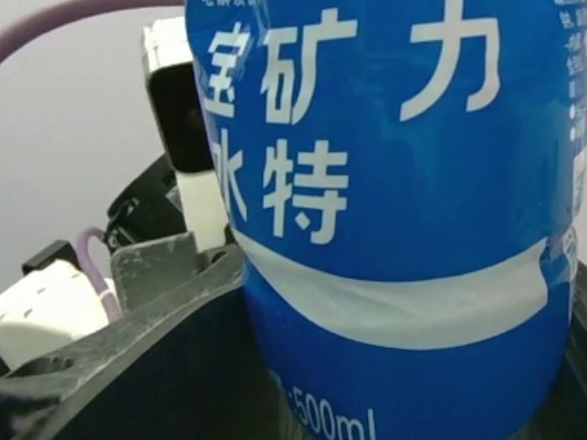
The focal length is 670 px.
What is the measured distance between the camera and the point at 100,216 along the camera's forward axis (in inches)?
29.00

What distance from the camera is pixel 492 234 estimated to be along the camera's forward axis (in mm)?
80

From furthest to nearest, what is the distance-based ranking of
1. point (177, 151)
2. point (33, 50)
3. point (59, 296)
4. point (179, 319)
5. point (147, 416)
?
point (33, 50) > point (59, 296) > point (177, 151) > point (179, 319) > point (147, 416)

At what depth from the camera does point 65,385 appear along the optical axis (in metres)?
0.069

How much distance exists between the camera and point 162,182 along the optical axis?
0.272 meters

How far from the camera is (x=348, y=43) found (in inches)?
2.88

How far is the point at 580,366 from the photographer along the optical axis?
0.296ft

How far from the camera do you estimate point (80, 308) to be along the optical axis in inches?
16.97

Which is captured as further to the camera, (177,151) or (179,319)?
(177,151)

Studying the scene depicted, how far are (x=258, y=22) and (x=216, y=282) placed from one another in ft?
0.153

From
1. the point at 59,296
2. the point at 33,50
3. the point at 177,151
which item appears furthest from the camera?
the point at 33,50

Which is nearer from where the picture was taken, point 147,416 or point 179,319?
point 147,416

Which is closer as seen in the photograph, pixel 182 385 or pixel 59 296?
pixel 182 385

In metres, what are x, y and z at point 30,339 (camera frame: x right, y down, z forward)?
(-0.156, 0.071, 0.449)

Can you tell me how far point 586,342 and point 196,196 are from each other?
194mm

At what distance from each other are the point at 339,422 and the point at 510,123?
4.6cm

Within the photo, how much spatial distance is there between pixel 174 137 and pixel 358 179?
195 millimetres

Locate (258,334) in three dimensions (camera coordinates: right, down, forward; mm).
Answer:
(-5, 16, 102)

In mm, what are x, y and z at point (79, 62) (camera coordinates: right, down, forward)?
(-209, -159, 704)

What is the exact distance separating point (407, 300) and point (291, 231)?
17mm

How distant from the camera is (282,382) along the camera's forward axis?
0.326 feet

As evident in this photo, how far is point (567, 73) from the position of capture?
0.252ft
